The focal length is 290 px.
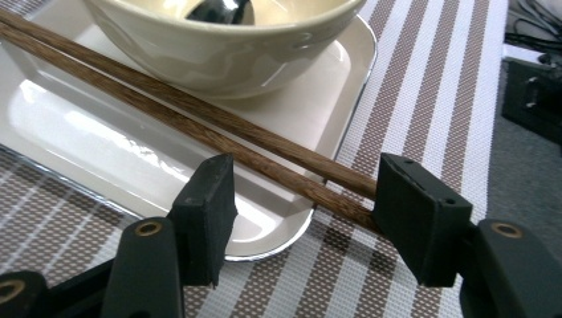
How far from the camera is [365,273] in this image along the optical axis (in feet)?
0.40

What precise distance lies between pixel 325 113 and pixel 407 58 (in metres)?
0.07

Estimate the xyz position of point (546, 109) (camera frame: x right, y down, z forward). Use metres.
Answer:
(0.946, -0.175, 1.017)

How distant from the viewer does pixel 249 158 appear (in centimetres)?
11.5

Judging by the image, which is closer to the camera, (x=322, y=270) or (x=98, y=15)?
(x=98, y=15)

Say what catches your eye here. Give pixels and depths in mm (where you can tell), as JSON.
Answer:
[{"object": "cream bowl", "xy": [219, 45], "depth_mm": 84}, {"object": "brown-and-white striped placemat", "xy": [410, 100], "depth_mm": 168}, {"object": "dark spoon", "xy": [219, 11]}, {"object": "white rectangular plate", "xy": [100, 133], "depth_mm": 130}]

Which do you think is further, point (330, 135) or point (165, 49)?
point (330, 135)

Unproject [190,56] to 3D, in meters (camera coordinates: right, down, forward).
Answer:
(-0.028, -0.032, 0.090)

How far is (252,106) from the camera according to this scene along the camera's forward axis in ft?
0.48

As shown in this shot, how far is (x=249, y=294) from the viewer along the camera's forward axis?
0.11 m

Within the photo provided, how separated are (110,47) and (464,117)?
0.20 meters

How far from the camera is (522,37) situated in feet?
3.84

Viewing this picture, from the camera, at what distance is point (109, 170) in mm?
124

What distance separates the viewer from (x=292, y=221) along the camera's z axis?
0.394ft

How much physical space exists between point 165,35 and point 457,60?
186mm

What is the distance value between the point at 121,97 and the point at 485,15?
251mm

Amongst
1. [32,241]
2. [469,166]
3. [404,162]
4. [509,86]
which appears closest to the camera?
[404,162]

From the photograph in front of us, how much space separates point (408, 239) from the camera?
79 mm
